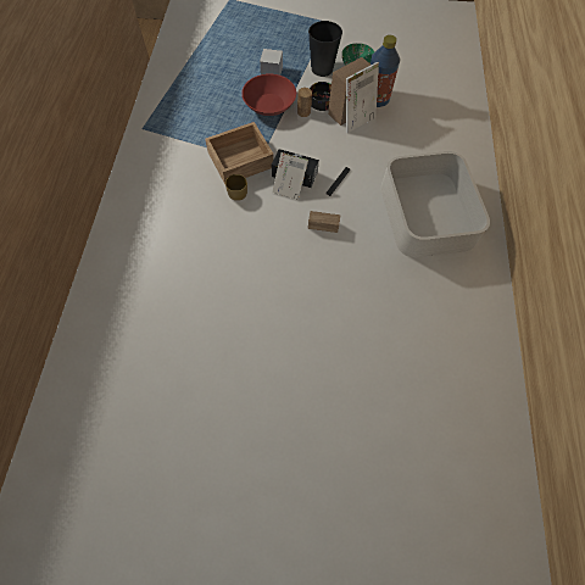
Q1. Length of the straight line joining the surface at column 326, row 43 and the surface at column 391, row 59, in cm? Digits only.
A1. 17.5

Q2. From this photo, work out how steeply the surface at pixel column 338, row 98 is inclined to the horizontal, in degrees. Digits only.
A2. 89

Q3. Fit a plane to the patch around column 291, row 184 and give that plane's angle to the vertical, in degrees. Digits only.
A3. 44

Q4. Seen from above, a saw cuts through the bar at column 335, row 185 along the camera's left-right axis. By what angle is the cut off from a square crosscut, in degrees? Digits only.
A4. 31

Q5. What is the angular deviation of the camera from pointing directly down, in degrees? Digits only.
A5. 25

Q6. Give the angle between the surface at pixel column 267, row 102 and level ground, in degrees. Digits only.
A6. 0

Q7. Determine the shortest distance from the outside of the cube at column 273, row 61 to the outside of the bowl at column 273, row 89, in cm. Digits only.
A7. 2.6

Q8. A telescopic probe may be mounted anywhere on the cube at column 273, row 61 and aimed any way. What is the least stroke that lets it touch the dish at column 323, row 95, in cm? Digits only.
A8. 10.0

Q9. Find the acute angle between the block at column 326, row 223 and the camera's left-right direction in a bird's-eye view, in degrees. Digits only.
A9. 9

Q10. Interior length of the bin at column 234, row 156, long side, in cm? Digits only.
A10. 11.2

